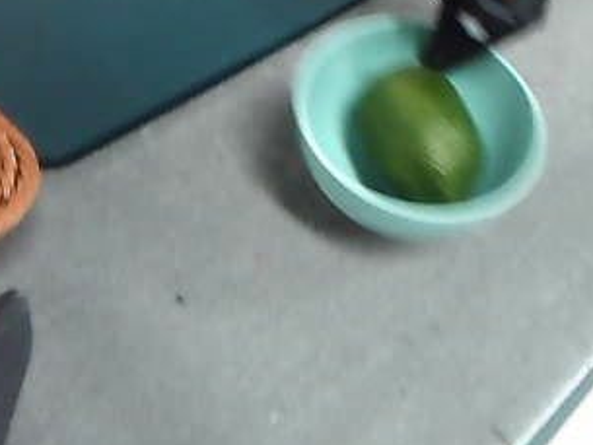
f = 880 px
How far should the jaws open to grab the avocado, in cm? Leave out the unit. -> 5.8
How far is the avocado @ (420, 133) from the bowl @ (502, 195), in cm? Leave out the unit. -> 5.2
